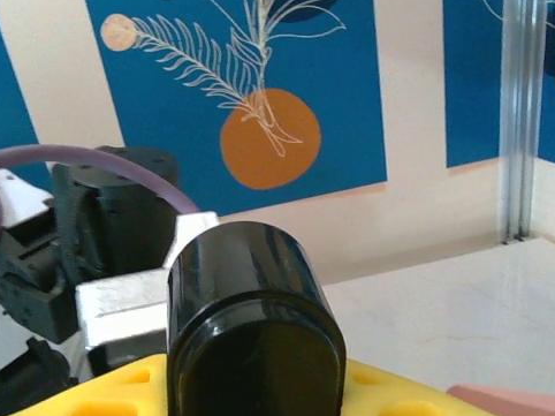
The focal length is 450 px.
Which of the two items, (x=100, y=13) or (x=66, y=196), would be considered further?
(x=100, y=13)

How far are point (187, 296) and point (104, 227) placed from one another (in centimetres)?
16.6

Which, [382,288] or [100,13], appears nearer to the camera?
[100,13]

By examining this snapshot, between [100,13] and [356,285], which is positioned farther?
[356,285]

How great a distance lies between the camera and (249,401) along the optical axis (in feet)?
0.200

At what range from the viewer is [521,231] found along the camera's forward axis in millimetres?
849

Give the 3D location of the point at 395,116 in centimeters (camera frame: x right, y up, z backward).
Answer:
(19.2, 14.8, -75.5)

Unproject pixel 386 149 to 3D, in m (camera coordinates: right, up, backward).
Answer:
(0.180, 0.098, -0.770)

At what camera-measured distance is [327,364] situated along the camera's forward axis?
0.063m

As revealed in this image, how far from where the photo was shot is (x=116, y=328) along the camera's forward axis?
13.6 centimetres

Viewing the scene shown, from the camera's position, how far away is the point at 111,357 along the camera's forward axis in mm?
140

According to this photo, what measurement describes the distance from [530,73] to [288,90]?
1.286ft

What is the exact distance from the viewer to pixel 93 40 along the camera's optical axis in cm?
62.5

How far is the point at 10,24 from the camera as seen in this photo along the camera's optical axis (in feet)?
1.965

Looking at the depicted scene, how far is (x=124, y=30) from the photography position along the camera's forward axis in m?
0.629

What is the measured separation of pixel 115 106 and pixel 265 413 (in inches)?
26.20

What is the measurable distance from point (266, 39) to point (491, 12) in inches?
14.09

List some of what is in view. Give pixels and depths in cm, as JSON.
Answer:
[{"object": "tray", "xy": [533, 410], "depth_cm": 43.5}]
